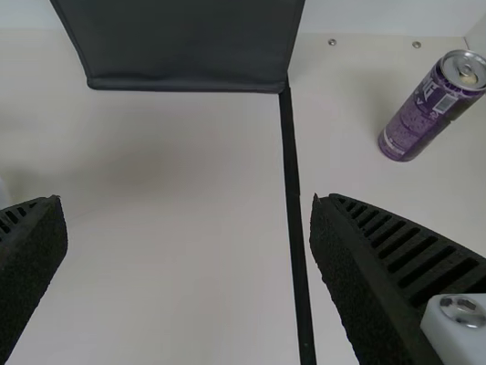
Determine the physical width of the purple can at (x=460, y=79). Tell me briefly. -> Looks like 55 millimetres.
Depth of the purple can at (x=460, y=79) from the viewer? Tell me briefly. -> 368 millimetres, roughly.
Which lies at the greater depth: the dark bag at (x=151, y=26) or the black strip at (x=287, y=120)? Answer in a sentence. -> I think the black strip.
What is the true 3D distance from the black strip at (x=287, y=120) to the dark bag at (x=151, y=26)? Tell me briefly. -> Approximately 226 millimetres.
